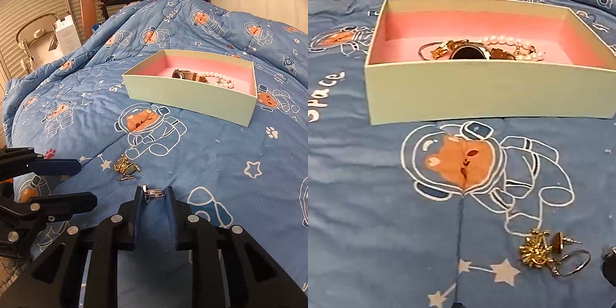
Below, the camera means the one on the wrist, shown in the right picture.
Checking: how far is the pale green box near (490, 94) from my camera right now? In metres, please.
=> 0.222 m
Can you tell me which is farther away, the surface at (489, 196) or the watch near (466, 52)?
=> the watch near (466, 52)
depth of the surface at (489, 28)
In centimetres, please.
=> 33.4 cm
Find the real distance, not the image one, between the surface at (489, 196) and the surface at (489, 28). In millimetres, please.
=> 229 mm
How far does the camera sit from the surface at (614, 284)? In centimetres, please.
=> 13.1 cm
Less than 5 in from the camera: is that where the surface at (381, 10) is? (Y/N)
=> N
